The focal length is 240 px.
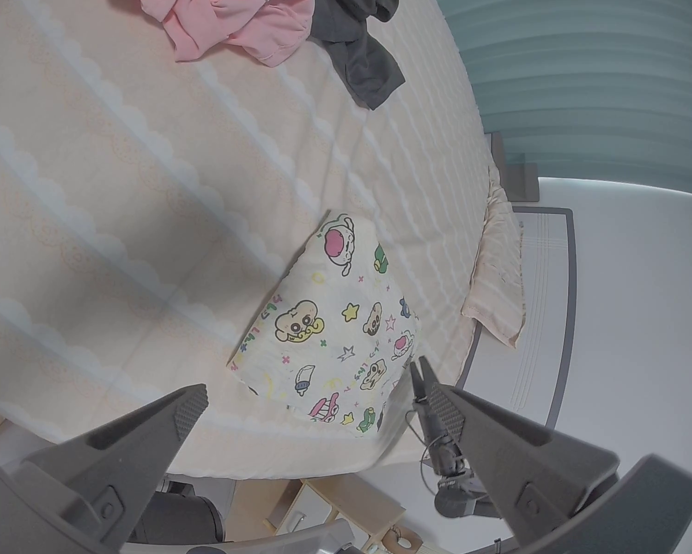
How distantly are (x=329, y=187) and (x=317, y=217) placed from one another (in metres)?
0.039

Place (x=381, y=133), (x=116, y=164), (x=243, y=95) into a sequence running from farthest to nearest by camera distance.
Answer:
(x=381, y=133) > (x=243, y=95) > (x=116, y=164)

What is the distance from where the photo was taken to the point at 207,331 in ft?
0.573

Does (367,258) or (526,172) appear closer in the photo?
(367,258)

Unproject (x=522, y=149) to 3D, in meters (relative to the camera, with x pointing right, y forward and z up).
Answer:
(1.193, 1.286, 0.831)

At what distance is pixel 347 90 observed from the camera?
26.3cm

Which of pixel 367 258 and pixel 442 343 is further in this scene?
pixel 442 343

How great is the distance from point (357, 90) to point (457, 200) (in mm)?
465

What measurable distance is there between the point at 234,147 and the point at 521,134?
177.0 cm

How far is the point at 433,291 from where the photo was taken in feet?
1.786

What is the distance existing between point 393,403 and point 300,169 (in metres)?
0.480

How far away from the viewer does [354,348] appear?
0.265 metres

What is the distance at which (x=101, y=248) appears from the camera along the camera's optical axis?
0.357ft

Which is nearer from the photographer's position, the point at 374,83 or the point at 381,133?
the point at 374,83

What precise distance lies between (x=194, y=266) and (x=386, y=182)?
28.8 cm

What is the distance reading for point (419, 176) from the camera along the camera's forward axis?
0.432 meters

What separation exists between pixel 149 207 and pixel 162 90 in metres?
0.093

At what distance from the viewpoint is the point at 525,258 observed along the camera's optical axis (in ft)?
3.632

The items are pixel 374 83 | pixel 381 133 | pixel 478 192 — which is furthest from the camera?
pixel 478 192

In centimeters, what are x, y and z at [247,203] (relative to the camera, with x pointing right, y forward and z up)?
(-8.4, 19.0, 6.4)

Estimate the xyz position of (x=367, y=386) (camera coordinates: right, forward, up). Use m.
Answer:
(0.031, 0.307, -0.146)

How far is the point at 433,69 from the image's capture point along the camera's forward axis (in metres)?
0.487

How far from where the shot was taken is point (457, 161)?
2.037ft
